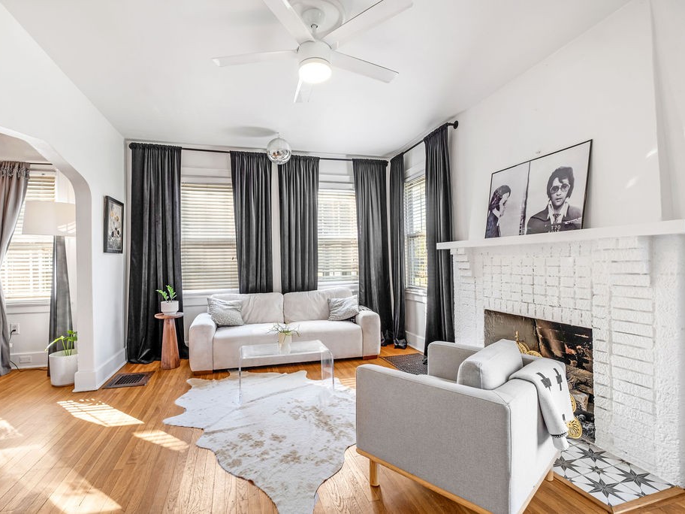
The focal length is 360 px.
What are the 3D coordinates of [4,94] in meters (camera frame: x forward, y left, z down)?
(2.07, 2.05, -0.99)

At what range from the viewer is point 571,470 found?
210 cm

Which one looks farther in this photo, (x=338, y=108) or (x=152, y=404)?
(x=338, y=108)

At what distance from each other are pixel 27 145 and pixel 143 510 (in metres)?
4.01

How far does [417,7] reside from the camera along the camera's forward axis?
2136 millimetres

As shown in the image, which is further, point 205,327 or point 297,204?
point 297,204

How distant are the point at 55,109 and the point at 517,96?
146 inches

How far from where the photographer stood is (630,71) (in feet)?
7.35

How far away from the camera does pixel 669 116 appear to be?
2095 millimetres

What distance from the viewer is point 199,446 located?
2297 mm

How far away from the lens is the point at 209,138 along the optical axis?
4292mm

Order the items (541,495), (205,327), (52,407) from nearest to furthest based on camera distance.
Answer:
(541,495) → (52,407) → (205,327)

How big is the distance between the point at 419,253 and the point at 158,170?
347 cm

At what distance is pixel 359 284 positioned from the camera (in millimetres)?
5035

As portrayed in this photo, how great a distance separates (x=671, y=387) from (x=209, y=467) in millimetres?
2610

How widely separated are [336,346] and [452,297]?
1.42 m

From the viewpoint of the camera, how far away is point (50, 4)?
201cm

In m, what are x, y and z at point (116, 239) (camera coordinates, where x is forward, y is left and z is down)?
(3.89, 2.54, -0.20)

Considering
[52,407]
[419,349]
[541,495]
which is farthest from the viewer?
[419,349]

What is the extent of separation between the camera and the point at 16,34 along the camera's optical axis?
2.17m

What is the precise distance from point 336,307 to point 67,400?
9.43 ft

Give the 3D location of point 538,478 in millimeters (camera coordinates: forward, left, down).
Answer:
(1667, -890, 1008)

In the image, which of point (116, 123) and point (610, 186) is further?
point (116, 123)
